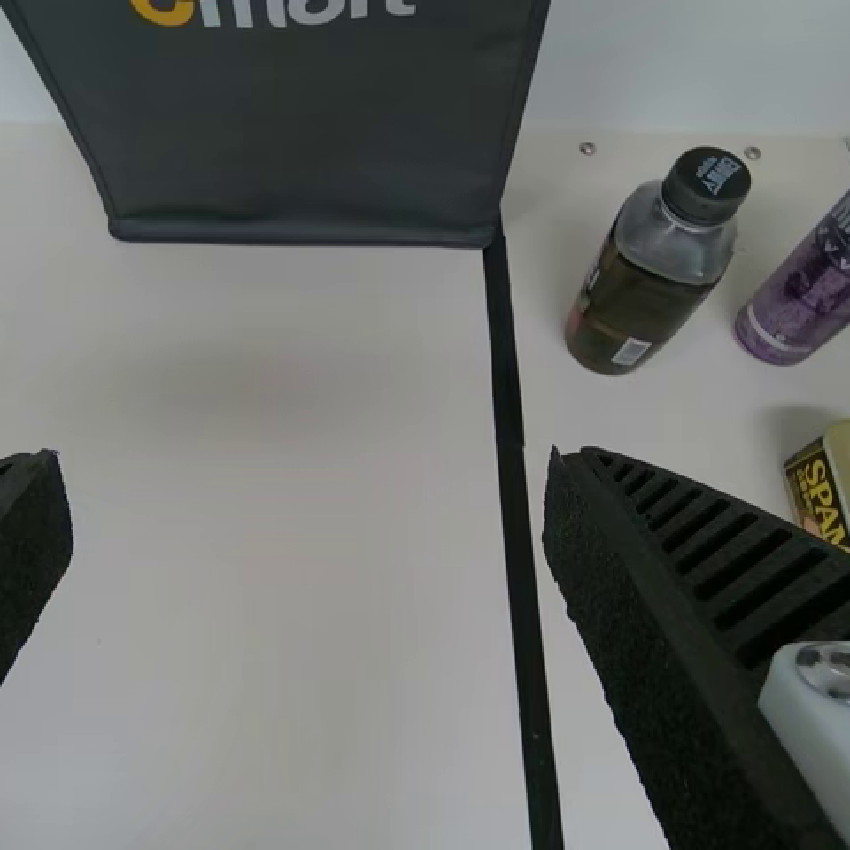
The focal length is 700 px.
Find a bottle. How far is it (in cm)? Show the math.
Pixel: (668, 247)
Edge pixels: (608, 234), (712, 287)
Size in the image = √((712 − 608)² + (287 − 234)²) = 117 px
Real size ≈ 6.5 cm
Depth = focal length × real size ÷ size in the image = 700 × 6.5 ÷ 117 = 38.9 cm
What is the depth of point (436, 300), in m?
0.522
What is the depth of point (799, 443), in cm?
47.7
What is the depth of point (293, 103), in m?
0.429
